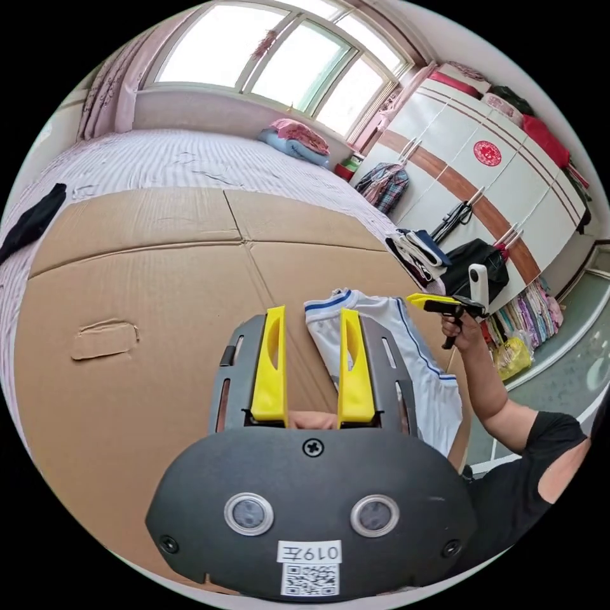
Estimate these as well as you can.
In this photo, does pixel (434, 399) lie less than 1000 millimeters from the point the shot was taken from? Reply YES or NO.
Answer: YES
Tell which is farther away: pixel (161, 379) or pixel (393, 443).
Answer: Pixel (161, 379)
I need to know which is nearer the camera, pixel (440, 338) or pixel (358, 401).
Answer: Pixel (358, 401)
Give the 3D distance separating pixel (161, 379) and pixel (434, 399). [millimetres]
Answer: 661 millimeters
